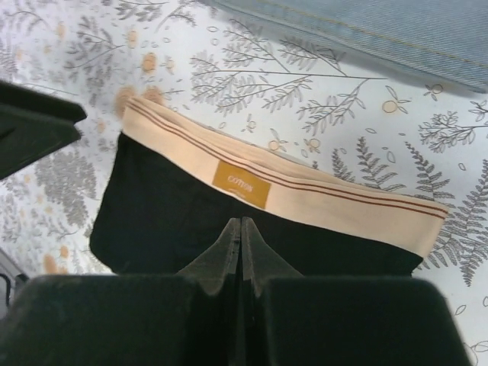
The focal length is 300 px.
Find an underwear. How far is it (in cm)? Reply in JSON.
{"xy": [184, 177], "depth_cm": 28.7}
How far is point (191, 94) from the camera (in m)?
0.280
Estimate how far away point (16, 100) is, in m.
0.225
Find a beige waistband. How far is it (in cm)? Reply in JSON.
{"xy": [292, 191], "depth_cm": 23.8}
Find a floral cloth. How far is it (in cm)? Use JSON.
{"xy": [374, 126], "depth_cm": 20.3}
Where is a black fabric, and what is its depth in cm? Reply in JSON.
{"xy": [160, 216], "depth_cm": 30.6}
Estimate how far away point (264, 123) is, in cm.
24.5
